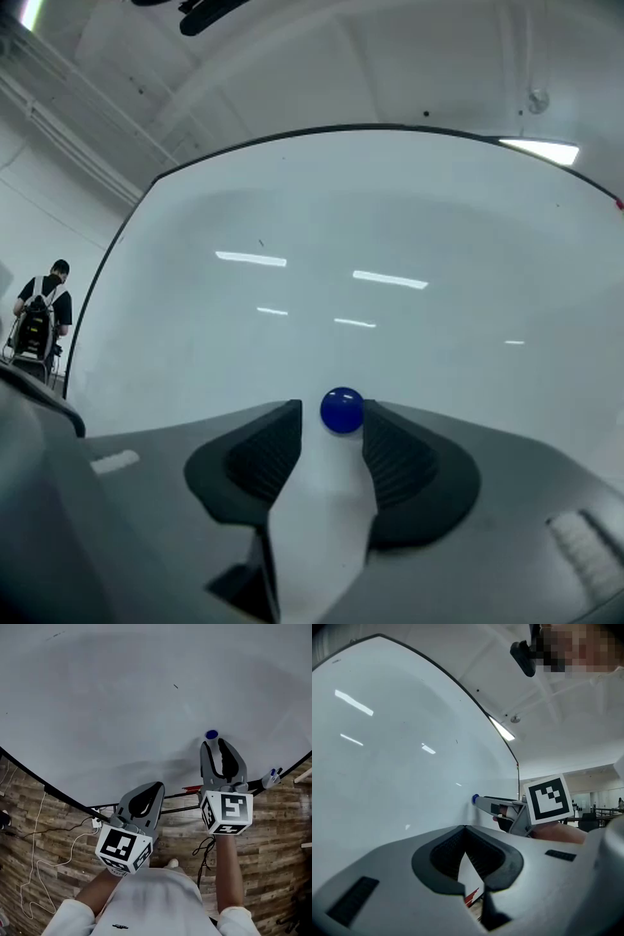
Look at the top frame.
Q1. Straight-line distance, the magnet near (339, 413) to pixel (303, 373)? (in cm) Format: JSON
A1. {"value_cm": 3.7}

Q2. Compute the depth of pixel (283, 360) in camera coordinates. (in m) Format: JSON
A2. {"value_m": 0.143}

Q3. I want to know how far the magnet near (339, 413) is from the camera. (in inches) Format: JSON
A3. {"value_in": 4.6}

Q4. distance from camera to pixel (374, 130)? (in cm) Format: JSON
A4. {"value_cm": 23.4}

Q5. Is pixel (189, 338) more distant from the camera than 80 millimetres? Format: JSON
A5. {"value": true}

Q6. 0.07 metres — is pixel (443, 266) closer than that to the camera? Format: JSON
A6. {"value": false}

